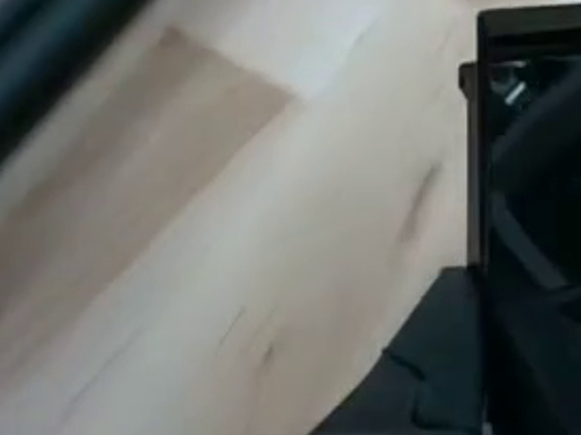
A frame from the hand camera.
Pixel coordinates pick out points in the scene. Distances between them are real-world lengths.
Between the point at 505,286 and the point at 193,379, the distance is 8.7 cm.
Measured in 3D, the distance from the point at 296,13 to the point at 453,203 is 7.0 cm.
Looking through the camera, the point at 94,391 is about 16.0 cm away.
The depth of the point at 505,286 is 9.6 cm.
